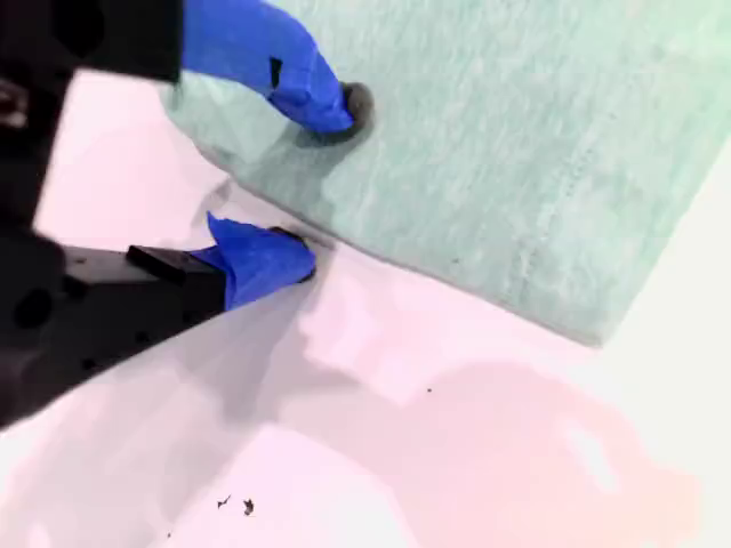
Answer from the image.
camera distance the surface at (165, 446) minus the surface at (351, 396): 2.1cm
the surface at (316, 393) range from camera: 13.2cm
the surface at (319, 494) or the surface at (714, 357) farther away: the surface at (319, 494)
